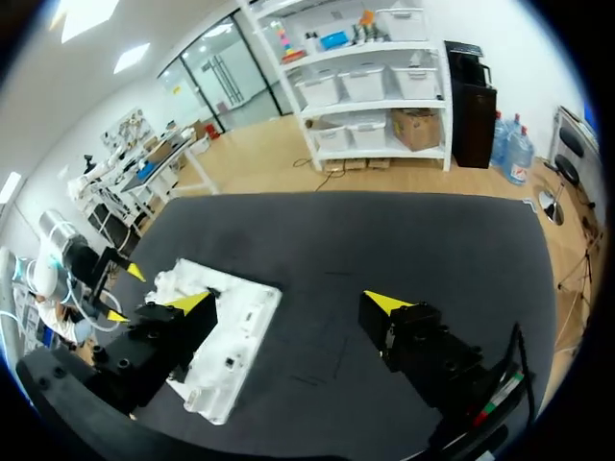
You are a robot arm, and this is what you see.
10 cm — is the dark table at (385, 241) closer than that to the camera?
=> no
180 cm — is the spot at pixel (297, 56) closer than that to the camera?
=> yes
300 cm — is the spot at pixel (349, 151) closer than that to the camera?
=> yes
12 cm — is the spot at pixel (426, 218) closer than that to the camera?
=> no
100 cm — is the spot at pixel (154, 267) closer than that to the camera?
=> yes
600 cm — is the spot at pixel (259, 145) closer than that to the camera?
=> yes
